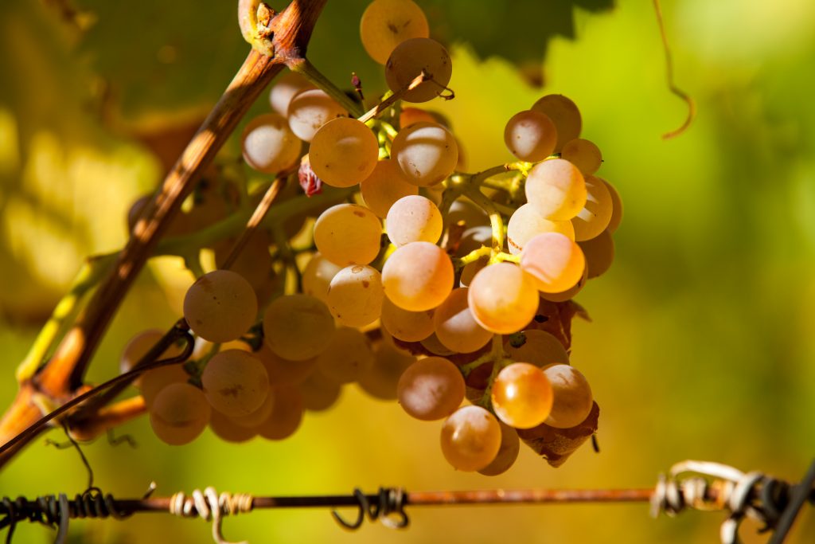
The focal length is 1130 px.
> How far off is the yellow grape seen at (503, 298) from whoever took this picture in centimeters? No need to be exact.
22
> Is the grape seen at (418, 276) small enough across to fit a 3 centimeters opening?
Yep.
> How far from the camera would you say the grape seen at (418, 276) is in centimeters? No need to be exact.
23
